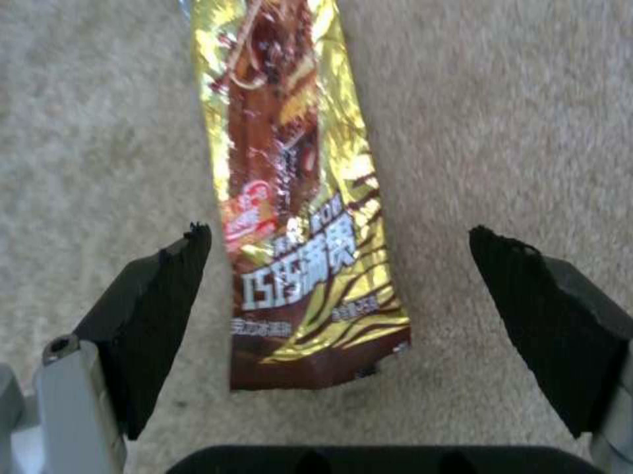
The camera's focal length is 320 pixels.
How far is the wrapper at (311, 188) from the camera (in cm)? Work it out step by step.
True size ~ 7.4 cm
Edges: (217, 198), (378, 181)
Size in the image = sqrt((378 - 217)**2 + (198 - 181)**2) = 162 px
Distance = focal length * true size / size in the image = 320 * 7.4 / 162 = 14.6 cm
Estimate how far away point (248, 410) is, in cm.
15.7
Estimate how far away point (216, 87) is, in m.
0.155
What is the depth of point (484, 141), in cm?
15.3
